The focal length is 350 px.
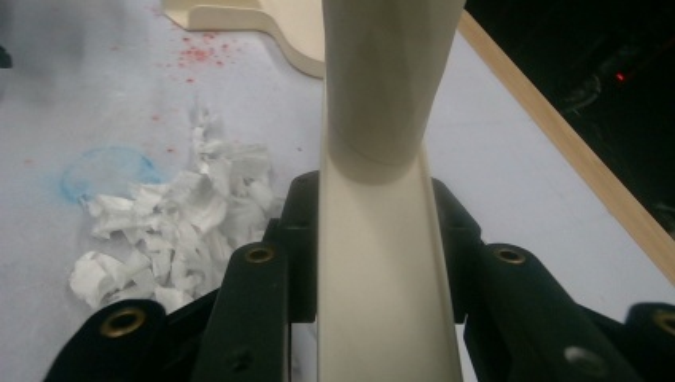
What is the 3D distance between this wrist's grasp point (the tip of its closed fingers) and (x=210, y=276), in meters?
0.106

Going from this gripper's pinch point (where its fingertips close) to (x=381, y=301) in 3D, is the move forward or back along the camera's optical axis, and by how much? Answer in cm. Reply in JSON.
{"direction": "back", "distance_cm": 4.1}

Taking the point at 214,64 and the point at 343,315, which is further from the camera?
the point at 214,64

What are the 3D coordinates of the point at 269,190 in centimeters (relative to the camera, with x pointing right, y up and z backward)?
(-4.2, 0.0, -22.0)

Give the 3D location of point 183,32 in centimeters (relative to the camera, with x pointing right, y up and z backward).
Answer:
(-12.6, 13.1, -28.4)

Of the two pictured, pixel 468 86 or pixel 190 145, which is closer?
pixel 190 145

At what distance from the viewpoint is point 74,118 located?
0.209 meters

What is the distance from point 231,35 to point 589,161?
1.339 feet

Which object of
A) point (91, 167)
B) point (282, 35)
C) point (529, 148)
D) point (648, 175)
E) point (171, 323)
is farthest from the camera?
point (648, 175)

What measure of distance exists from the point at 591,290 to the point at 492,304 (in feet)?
0.841

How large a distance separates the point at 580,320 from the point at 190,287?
166mm

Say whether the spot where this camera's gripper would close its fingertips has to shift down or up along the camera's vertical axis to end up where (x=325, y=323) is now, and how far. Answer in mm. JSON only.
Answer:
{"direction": "down", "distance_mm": 20}

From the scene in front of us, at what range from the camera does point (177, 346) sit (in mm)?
63

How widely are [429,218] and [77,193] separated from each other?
19.0 centimetres

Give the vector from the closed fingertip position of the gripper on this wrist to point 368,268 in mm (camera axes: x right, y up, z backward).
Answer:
(-2, -10, 37)

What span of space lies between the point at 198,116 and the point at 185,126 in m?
0.013

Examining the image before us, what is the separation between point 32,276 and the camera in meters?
0.157

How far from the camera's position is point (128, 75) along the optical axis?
0.790 ft

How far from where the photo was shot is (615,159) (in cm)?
146.6

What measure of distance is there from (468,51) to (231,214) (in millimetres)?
372

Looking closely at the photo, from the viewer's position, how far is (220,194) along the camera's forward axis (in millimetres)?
204

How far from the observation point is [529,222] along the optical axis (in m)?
0.278

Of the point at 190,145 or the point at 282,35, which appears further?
the point at 282,35

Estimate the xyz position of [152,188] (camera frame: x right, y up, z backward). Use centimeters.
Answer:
(-10.6, 0.1, -19.8)

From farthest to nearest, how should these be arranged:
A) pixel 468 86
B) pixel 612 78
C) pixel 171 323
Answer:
pixel 612 78
pixel 468 86
pixel 171 323

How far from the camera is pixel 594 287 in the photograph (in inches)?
10.18

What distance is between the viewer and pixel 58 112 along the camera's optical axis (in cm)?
20.8
